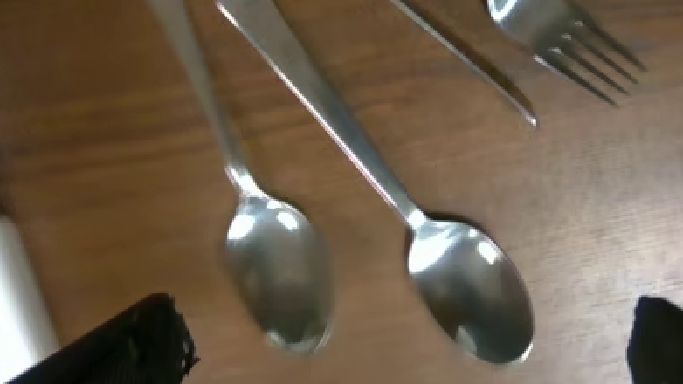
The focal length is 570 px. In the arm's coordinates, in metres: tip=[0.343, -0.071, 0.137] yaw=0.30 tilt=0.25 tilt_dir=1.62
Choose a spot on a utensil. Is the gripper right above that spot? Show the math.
Utensil: pixel (276, 260)
Where the gripper would land: (381, 138)
Offset right in the image ≈ -0.045 m
Offset up in the image ≈ -0.054 m
Image right, in the arm's axes = (cos(yaw), sin(yaw)) = (cos(0.30), sin(0.30)) = (0.955, 0.296)
Image up, in the arm's axes = (-sin(yaw), cos(yaw)) = (-0.296, 0.955)
Move = offset right × image right + offset up × image up = -0.045 × (0.955, 0.296) + (-0.054) × (-0.296, 0.955) = (-0.027, -0.065) m
Target = tip + move = (0.343, -0.071) + (-0.027, -0.065) = (0.316, -0.136) m
Distance to move = √((-0.027)² + (-0.065)²) = 0.070 m
Lined up (within 0.02 m)? 0.070 ≥ 0.02, so no
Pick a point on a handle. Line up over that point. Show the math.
Handle: pixel (245, 4)
Where the gripper would land: (381, 138)
Offset right in the image ≈ -0.053 m
Offset up in the image ≈ 0.054 m
Image right, in the arm's axes = (cos(yaw), sin(yaw)) = (cos(0.30), sin(0.30)) = (0.955, 0.296)
Image up, in the arm's axes = (-sin(yaw), cos(yaw)) = (-0.296, 0.955)
Move = offset right × image right + offset up × image up = -0.053 × (0.955, 0.296) + 0.054 × (-0.296, 0.955) = (-0.067, 0.036) m
Target = tip + move = (0.343, -0.071) + (-0.067, 0.036) = (0.276, -0.035) m
Distance to move = √((-0.067)² + 0.036²) = 0.076 m
Lined up to begin with (within 0.02 m)? 0.076 ≥ 0.02, so no
